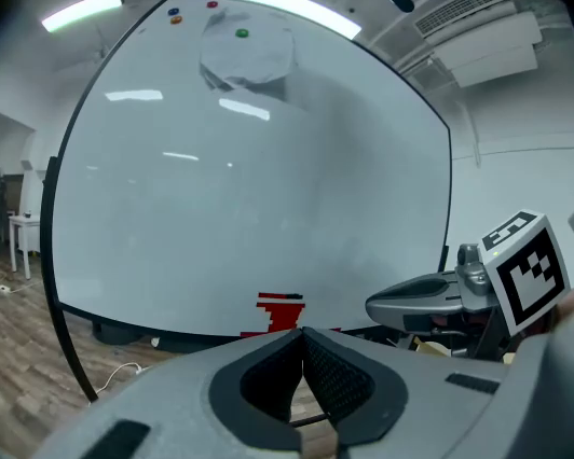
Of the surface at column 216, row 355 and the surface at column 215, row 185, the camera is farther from the surface at column 215, row 185.
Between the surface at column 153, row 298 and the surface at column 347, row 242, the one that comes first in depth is the surface at column 153, row 298.
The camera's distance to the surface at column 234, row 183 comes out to 11.0 inches.
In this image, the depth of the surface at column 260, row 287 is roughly 11.8 inches.
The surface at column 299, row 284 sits 12.7 inches from the camera.
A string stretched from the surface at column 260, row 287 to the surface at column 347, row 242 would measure 8.4 inches.
